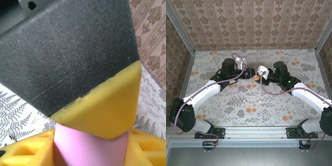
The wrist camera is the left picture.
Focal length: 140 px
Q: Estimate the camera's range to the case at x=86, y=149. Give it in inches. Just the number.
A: 3
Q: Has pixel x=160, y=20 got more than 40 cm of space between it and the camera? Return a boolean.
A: True
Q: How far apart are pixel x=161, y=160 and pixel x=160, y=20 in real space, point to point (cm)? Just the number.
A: 62
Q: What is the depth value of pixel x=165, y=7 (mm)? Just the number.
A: 503
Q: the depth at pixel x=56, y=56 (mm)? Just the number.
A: 39
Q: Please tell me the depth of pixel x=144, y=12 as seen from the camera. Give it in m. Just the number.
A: 0.59
